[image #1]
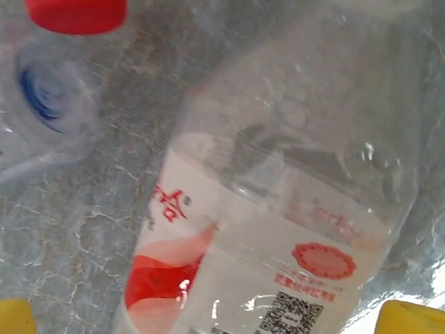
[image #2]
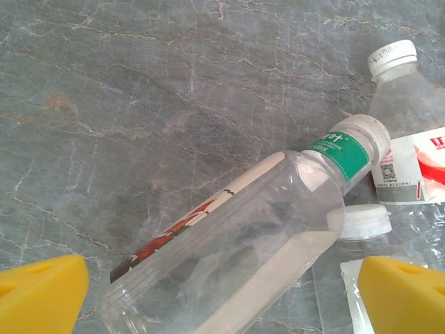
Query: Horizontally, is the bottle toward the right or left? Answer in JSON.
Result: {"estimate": "right"}
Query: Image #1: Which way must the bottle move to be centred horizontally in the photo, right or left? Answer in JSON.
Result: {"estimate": "right"}
